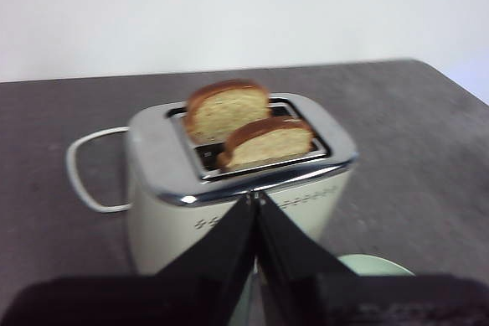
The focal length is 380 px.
Input: Along the gripper's pointing direction, would the toaster at [180, 194] lie beyond a 87 millimetres advance? Reply YES or NO.
Output: YES
Input: How far apart are the jaw tips and the bread at [270, 139]? Reply in plain English.
Output: From the fingertips, the distance to the bread at [270, 139] comes to 258 millimetres.
Input: Test item: indicate whether the toaster at [180, 194] is located left or right of the gripper. Reply in plain English.
Output: With respect to the fingers, the toaster at [180, 194] is located on the left.
